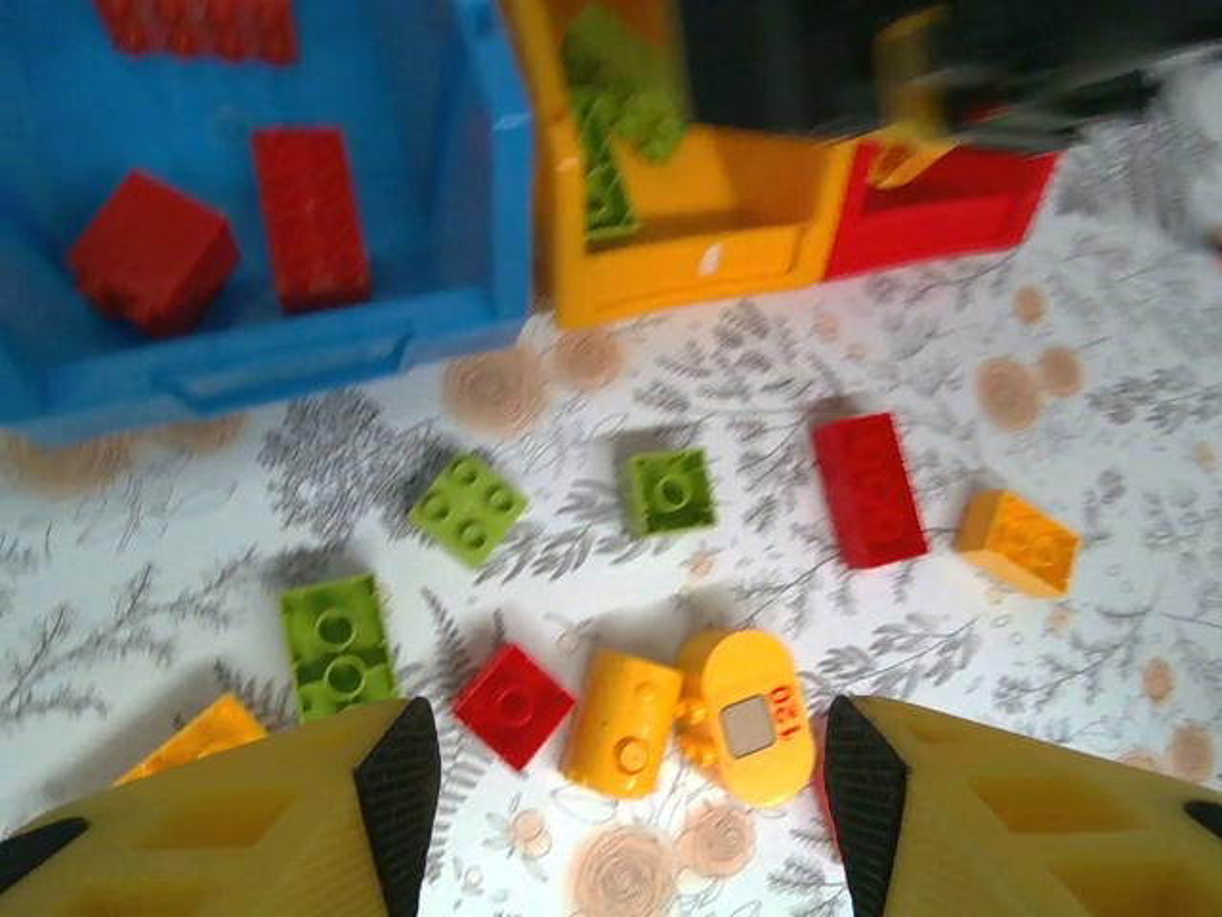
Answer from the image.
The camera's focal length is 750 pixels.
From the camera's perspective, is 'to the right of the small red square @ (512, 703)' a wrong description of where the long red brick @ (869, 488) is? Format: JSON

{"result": "no"}

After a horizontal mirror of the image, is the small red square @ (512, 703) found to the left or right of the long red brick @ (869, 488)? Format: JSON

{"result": "right"}

